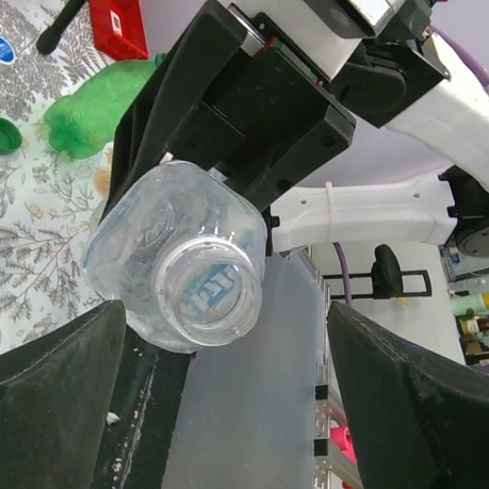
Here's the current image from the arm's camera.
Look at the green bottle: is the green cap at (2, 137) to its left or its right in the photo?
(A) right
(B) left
B
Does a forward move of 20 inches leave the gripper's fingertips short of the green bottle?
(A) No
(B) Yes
A
